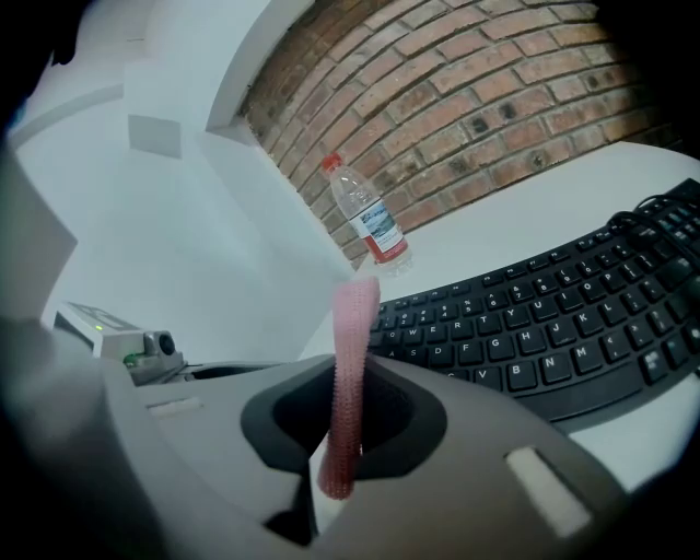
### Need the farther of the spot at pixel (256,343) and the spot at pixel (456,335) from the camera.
The spot at pixel (256,343).

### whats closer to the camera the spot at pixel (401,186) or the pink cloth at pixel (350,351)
The pink cloth at pixel (350,351).

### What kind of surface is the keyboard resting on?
It is resting on a plain white tabletop.

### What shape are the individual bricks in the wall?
Rectangular

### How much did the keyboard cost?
Can't tell from the photo

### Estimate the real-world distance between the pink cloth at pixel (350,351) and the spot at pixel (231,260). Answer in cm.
41.2 centimeters.

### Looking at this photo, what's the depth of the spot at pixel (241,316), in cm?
34.9 centimeters.

